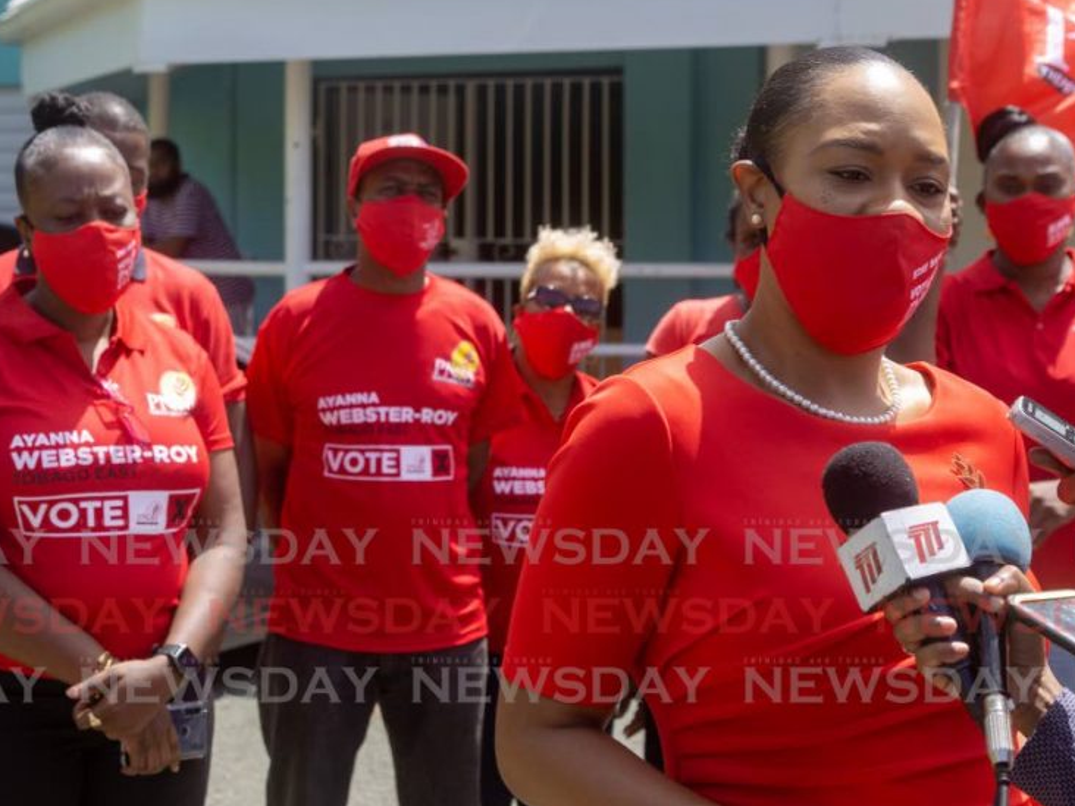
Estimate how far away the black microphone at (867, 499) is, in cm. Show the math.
Edges: (860, 441), (967, 696)
Actual size parallel to the image plane ≈ 29.3 cm
Size in pixels = √((967 − 860)² + (696 − 441)²) = 277 px
Focal length ≈ 1800 px
Distance = focal length × actual size ÷ size in pixels = 1800 × 29.3 ÷ 277 = 190.4 cm
